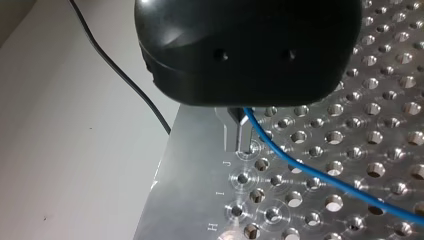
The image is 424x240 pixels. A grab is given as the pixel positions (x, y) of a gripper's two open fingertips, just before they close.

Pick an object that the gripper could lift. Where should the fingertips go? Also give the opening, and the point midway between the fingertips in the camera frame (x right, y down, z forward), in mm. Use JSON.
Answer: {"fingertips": [[269, 188], [288, 134]], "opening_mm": 34, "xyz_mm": [35, 17, 166]}

